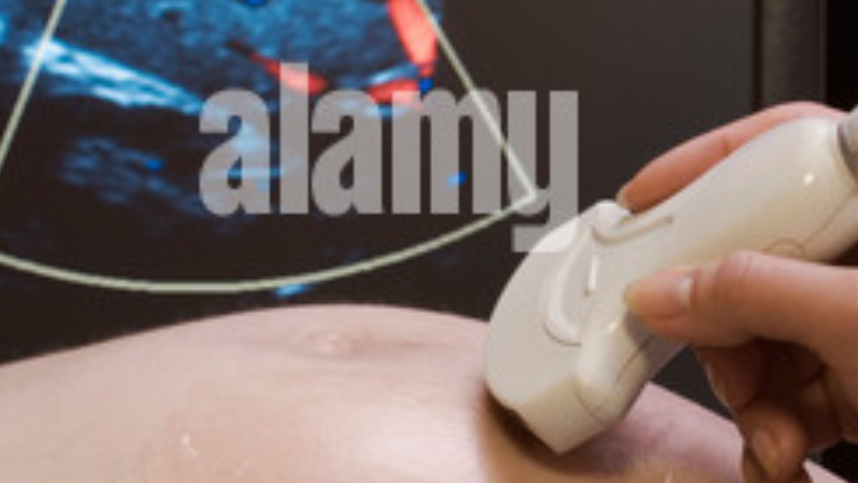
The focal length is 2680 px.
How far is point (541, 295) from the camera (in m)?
0.68
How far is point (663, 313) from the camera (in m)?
0.65
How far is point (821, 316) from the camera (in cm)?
63.7
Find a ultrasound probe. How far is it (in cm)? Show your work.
Location: (614, 246)
Edges: (492, 390), (845, 145)
Size in the image = sqrt((845 - 492)**2 + (390 - 145)**2) = 430 px
Actual size ~ 10.5 cm
Distance = focal length * actual size / size in the image = 2680 * 10.5 / 430 = 65.4 cm
